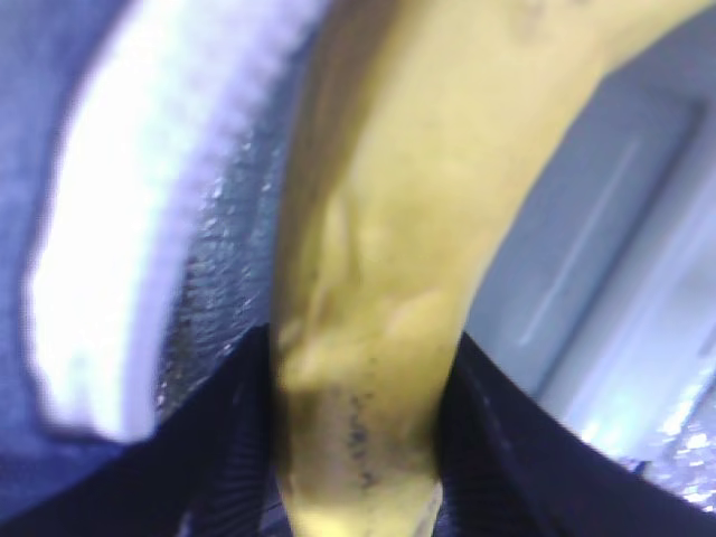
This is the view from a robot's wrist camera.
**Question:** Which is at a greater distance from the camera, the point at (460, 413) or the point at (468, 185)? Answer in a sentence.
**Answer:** Given the point at (460, 413) and the point at (468, 185), the farther one from the lens is the point at (460, 413).

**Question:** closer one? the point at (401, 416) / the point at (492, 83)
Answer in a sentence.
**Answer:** Between the point at (401, 416) and the point at (492, 83), the lens is nearest to the point at (492, 83).

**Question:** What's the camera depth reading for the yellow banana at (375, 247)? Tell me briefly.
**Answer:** The depth of the yellow banana at (375, 247) is 0.07m.

